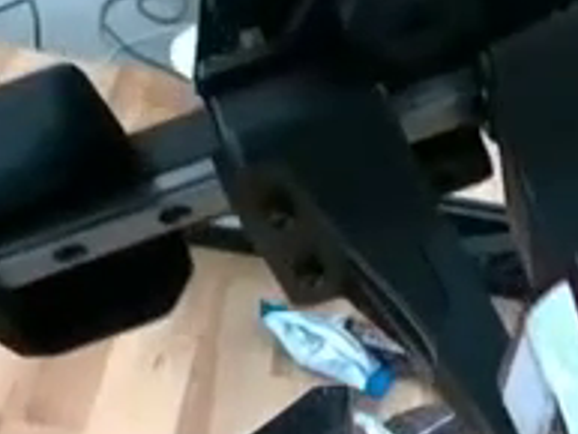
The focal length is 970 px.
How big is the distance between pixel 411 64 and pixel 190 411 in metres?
0.384

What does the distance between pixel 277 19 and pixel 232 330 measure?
16.05 inches

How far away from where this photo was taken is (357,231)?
15.3 centimetres

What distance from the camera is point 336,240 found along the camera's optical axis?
156mm

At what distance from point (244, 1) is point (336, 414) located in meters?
0.096

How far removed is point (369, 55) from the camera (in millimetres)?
166

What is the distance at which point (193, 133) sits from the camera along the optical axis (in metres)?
0.183

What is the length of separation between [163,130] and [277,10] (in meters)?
0.031

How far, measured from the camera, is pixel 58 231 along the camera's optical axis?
0.178 meters

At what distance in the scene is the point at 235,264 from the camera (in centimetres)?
61.1

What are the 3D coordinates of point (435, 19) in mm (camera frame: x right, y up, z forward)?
(25, 34, 165)

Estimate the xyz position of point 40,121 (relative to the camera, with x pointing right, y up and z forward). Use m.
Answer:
(-0.039, 0.015, 0.165)

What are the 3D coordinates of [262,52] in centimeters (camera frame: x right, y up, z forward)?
(-0.4, 2.7, 16.6)

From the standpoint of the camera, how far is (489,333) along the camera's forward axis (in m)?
0.145

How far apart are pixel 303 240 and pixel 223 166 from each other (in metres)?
0.020

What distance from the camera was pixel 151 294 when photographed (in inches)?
8.10

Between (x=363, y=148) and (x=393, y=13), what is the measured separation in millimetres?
26

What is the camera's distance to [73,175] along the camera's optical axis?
0.168 meters
